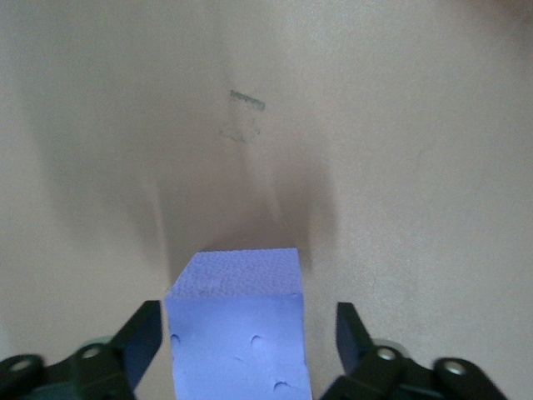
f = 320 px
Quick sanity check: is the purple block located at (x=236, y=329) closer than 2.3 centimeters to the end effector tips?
No.
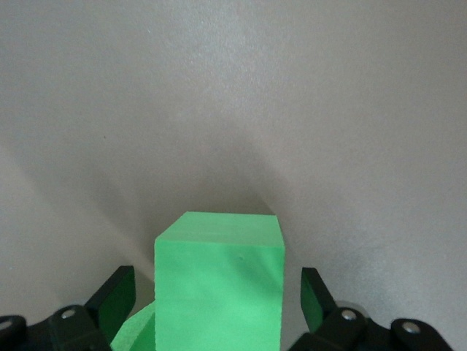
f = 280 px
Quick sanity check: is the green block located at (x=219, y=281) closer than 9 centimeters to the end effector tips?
Yes.
